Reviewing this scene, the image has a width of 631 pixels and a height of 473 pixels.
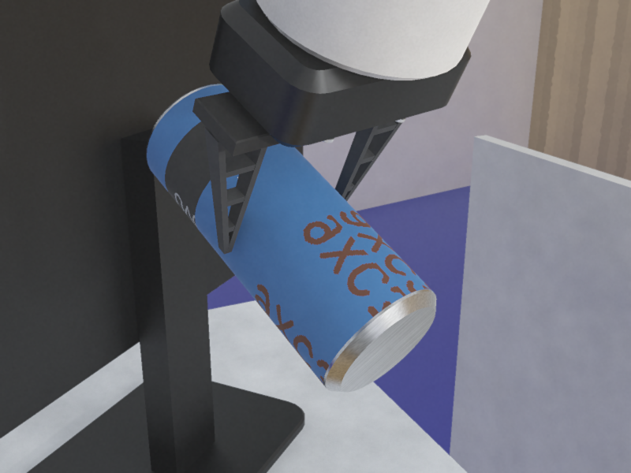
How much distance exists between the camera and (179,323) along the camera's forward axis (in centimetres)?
55.0

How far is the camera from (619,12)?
3744mm

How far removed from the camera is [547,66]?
4.17m

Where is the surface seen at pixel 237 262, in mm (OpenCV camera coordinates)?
(-30, 10, 282)

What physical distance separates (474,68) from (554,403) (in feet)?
10.73

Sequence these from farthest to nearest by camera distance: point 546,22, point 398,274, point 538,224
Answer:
point 546,22 > point 538,224 > point 398,274

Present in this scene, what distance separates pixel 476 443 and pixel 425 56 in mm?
979

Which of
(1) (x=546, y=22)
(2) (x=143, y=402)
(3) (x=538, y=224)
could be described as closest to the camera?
(2) (x=143, y=402)

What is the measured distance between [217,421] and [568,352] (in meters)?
0.46

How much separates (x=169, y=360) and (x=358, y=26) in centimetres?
39.4

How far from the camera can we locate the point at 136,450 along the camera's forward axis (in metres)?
0.61

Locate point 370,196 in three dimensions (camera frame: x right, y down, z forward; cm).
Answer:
(28.1, -20.4, 379.4)

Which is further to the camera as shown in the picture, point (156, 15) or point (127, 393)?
point (127, 393)

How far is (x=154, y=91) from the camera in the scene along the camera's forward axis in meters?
0.53

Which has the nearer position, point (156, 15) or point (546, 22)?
point (156, 15)

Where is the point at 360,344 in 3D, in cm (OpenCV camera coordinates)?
(1.5, 3.6, 25.1)

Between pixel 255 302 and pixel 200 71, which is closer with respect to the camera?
pixel 200 71

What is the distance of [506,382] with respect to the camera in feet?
3.31

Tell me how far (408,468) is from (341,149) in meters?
3.05

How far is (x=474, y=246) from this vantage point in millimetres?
1029

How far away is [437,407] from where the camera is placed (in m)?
2.10

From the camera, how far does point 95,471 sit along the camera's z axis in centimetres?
59.0

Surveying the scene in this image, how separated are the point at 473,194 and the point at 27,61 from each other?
0.71m
